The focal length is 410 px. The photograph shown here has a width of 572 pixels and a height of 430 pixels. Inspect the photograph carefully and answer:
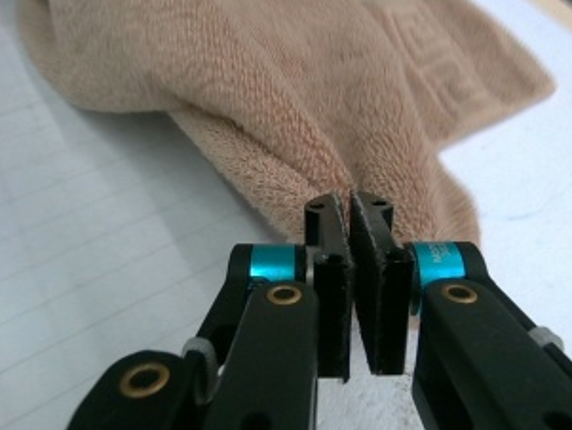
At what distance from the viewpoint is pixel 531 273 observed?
0.676ft

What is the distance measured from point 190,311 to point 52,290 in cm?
6.0

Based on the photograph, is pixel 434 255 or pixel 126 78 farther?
pixel 126 78

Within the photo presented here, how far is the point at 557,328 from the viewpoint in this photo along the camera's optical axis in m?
0.19

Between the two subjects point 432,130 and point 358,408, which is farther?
point 432,130

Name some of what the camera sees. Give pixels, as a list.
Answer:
- towel (318, 90)

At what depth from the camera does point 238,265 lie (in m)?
0.09

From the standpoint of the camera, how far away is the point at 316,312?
0.07 meters

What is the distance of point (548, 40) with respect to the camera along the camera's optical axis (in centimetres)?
31.4

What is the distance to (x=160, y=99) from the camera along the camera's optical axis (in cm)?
18.0

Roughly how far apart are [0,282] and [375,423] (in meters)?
0.17

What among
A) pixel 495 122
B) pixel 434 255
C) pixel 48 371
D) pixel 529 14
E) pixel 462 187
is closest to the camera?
pixel 434 255

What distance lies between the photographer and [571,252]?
215mm

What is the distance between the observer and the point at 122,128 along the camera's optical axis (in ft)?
0.76

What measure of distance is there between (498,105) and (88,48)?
243mm

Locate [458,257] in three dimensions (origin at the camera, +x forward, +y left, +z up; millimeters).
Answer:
(82, -35, -9)

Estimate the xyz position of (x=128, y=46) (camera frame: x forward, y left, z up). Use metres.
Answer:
(0.176, 0.066, 0.071)

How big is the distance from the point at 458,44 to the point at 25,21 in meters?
0.28
